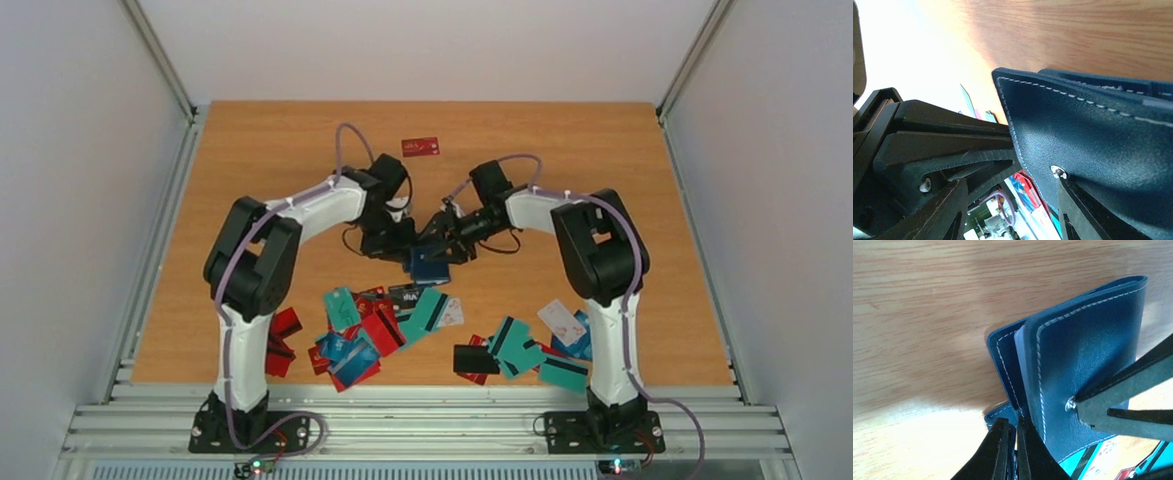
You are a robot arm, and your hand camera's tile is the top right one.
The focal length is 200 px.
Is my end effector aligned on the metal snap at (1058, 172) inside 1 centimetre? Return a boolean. false
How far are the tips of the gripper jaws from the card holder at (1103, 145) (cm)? 5.0
